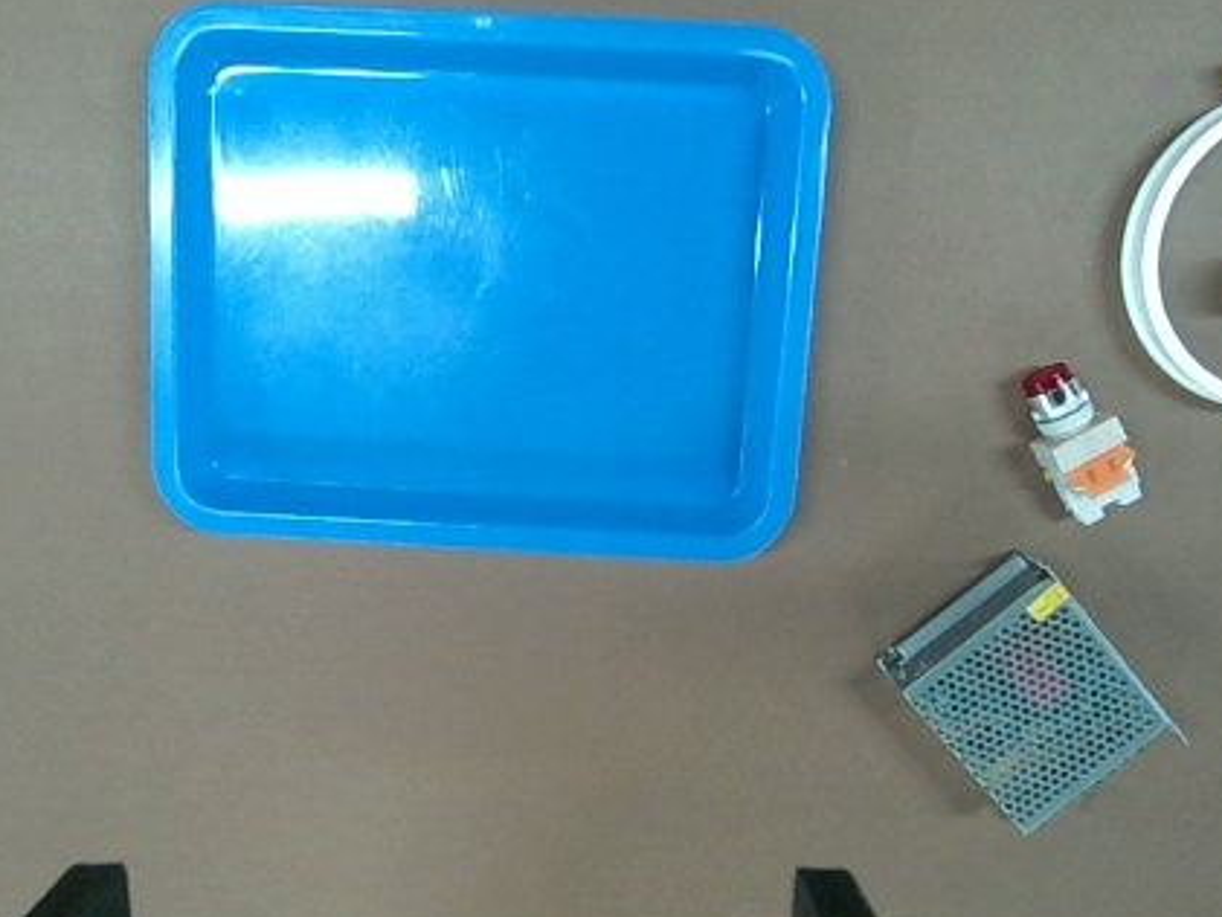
[request] The blue tray at pixel (486, 262) width? No need to be exact. Tell me briefly.
[reply] Best guess: 33 centimeters.
